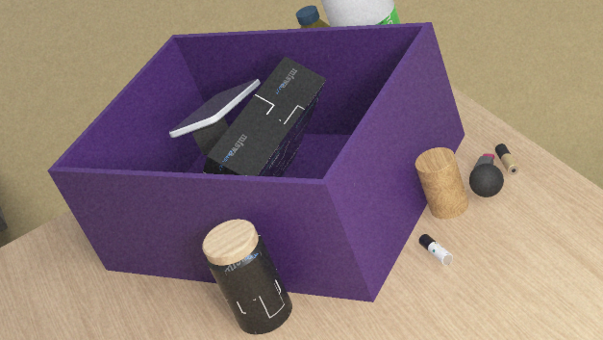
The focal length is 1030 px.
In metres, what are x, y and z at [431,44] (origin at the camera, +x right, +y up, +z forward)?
(0.155, 0.149, 1.240)

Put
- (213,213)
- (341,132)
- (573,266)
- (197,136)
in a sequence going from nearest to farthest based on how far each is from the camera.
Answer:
(573,266)
(213,213)
(197,136)
(341,132)

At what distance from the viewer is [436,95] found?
4.120 feet

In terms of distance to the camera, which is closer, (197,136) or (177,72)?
(197,136)

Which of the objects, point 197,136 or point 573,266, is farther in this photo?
point 197,136

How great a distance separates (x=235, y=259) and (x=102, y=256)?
311mm

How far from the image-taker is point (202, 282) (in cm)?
126.9

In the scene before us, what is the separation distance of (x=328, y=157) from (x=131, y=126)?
0.267 metres

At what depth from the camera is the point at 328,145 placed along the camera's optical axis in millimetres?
1410

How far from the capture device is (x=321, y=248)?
112.0 centimetres

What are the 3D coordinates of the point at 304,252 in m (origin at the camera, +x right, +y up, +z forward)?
(0.003, -0.091, 1.138)

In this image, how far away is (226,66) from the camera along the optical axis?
1436 millimetres

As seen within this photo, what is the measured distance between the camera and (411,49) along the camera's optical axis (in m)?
1.203

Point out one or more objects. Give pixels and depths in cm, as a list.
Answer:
- cylinder [441,183]: 118.0 cm
- jar [247,276]: 110.4 cm
- phone [214,108]: 127.7 cm
- block [210,135]: 124.4 cm

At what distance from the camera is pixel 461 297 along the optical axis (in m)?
1.103

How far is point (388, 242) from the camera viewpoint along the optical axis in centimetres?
116.5

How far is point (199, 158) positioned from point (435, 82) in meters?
0.403

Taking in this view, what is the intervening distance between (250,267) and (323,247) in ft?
0.270
